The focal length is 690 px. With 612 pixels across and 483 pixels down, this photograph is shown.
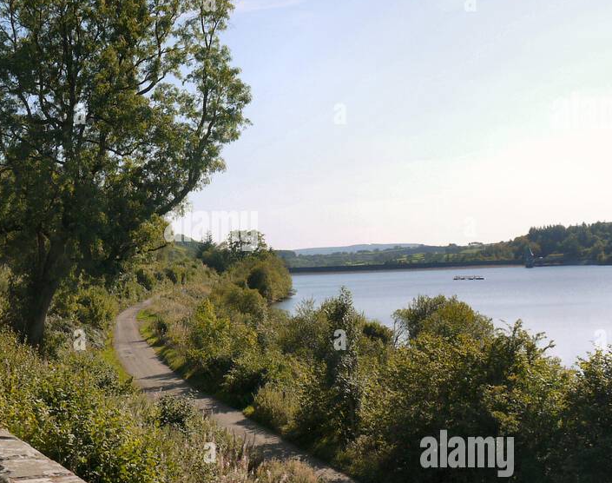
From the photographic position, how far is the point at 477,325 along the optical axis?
25401mm

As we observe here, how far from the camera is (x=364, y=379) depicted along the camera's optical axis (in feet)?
60.2

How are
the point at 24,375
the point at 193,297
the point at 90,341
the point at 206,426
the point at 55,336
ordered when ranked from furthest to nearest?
the point at 193,297, the point at 90,341, the point at 55,336, the point at 206,426, the point at 24,375

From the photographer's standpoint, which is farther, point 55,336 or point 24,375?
point 55,336

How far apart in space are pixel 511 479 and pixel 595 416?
197 cm

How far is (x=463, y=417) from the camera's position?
13.6 m

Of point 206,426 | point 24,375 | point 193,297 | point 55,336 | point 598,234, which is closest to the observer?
point 24,375

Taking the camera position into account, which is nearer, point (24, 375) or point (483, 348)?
point (24, 375)

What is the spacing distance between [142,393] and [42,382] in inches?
396

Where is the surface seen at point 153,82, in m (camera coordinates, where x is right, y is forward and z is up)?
(-5.03, 22.33, 5.21)

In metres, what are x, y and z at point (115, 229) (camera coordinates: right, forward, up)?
(-5.51, 19.42, 0.35)

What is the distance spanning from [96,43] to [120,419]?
1692 centimetres

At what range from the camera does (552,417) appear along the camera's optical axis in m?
12.3

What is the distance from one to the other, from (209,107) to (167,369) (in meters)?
10.8

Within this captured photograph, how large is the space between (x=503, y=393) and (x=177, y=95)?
47.5ft

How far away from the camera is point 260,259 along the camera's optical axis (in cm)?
6545

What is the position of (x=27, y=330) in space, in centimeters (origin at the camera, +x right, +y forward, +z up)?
(-885, 2083, -282)

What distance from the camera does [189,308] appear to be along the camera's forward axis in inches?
1656

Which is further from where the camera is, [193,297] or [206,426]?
[193,297]

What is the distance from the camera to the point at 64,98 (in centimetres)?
2083

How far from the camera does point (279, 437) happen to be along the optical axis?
18017mm

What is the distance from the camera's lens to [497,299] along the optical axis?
56668 millimetres

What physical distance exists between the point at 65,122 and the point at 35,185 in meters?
2.72
